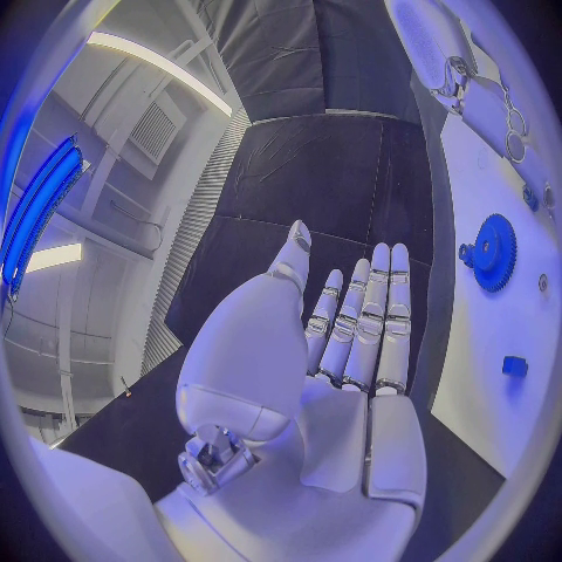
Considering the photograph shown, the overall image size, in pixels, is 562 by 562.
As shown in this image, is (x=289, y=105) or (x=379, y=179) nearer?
(x=379, y=179)

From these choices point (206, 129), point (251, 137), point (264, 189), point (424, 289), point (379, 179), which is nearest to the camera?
point (424, 289)

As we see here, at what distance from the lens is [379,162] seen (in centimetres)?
64.6

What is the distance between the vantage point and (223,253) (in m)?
0.913

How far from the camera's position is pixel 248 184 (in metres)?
0.961

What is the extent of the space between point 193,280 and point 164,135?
4.745 ft

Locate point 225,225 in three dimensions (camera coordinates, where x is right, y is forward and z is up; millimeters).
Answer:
(-375, 962, 295)

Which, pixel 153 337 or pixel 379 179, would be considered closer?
pixel 379 179

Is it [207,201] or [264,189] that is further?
[207,201]

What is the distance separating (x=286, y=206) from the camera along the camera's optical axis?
80.6cm

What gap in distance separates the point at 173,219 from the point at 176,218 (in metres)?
0.027

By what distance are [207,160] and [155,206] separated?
2.197 feet

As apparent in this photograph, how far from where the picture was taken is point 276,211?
2.704ft

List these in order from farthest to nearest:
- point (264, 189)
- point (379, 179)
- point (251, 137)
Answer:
1. point (251, 137)
2. point (264, 189)
3. point (379, 179)

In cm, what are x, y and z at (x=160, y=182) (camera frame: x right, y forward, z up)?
(-129.1, 125.7, 84.9)

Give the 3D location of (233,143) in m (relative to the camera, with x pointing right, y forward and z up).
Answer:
(-0.467, 1.231, 1.041)

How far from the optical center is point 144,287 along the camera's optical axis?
123.5cm

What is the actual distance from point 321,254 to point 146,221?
67.79 inches

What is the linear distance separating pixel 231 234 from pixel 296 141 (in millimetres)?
650

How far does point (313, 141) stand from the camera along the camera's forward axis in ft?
2.737

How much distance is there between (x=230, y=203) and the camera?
0.994 meters

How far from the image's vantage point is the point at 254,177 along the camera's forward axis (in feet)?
3.123

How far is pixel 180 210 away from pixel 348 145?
150.2 cm
